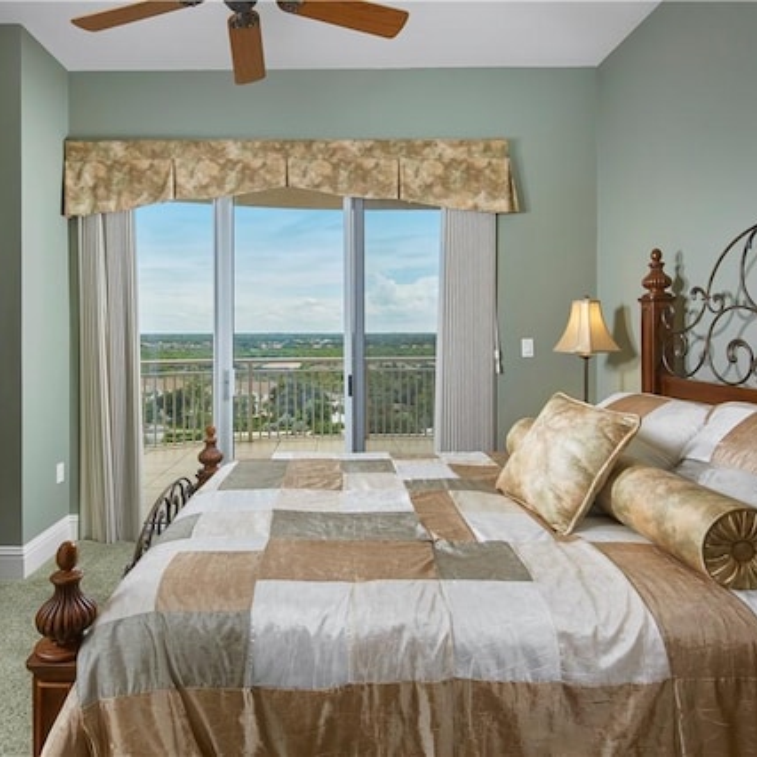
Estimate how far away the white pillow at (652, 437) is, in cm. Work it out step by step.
Endpoints: (598, 404), (705, 424)
Actual size ≈ 35.3 cm
Apparent size = √((705 − 598)² + (424 − 404)²) = 109 px
Focal length ≈ 640 px
Depth = focal length × actual size ÷ apparent size = 640 × 35.3 ÷ 109 = 207.3 cm
